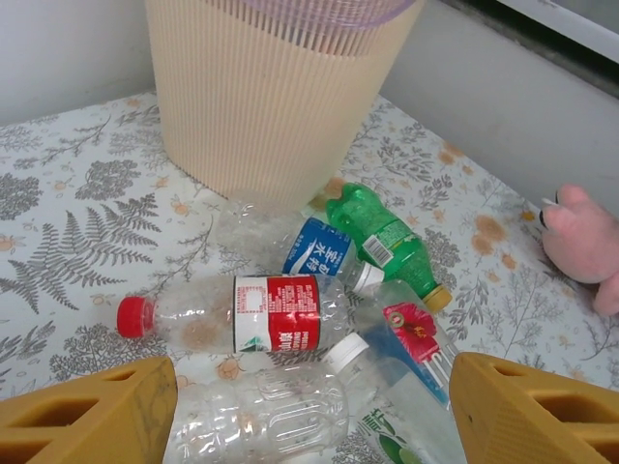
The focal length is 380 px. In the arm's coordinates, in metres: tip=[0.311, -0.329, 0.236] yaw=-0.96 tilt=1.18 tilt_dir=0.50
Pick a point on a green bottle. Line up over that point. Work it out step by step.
Green bottle: at (388, 244)
Spot straight below the gripper: below the image
Offset right in the image ≈ 0.122 m
Offset up in the image ≈ 0.202 m
Image right, in the arm's axes = (cos(yaw), sin(yaw)) = (cos(-0.96), sin(-0.96)) = (0.574, -0.819)
Image up, in the arm's axes = (-sin(yaw), cos(yaw)) = (0.819, 0.574)
Move = offset right × image right + offset up × image up = 0.122 × (0.574, -0.819) + 0.202 × (0.819, 0.574) = (0.235, 0.016) m
Goal = tip + move = (0.311, -0.329) + (0.235, 0.016) = (0.546, -0.313) m
Length of the move = √(0.235² + 0.016²) = 0.236 m
Already lined up (within 0.02 m)? 0.236 ≥ 0.02, so no
